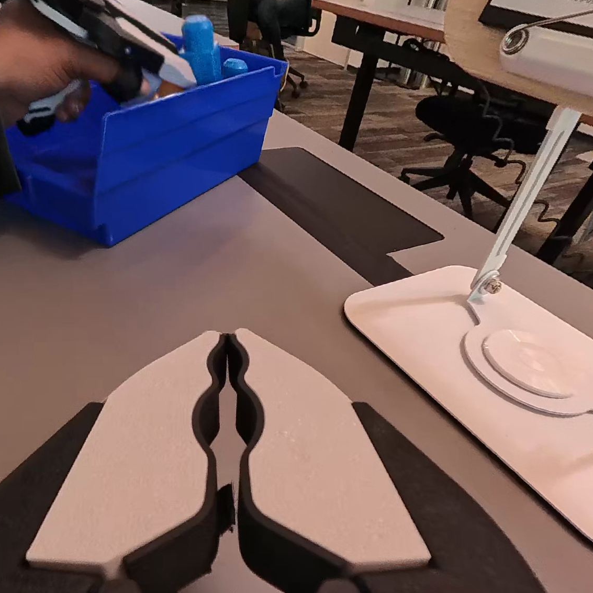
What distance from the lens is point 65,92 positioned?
0.350 metres

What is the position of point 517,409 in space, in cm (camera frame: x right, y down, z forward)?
(13.2, 7.5, 27.8)

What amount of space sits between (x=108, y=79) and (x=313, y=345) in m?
0.262

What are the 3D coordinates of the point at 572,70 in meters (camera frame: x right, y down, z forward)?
(0.122, -0.098, 0.240)

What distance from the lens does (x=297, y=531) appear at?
6.3 cm

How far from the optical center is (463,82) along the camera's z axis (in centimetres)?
174.0

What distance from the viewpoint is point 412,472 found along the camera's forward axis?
3.09 inches

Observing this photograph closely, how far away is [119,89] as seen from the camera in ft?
1.161

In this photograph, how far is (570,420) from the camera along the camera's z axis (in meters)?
0.281

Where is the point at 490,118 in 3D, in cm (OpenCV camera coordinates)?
(71.6, -64.5, 193.7)

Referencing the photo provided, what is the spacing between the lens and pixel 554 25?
26.3 centimetres

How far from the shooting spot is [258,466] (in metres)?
0.075

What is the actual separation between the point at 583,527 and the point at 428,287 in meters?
0.202

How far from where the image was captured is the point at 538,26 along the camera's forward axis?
25.5 cm
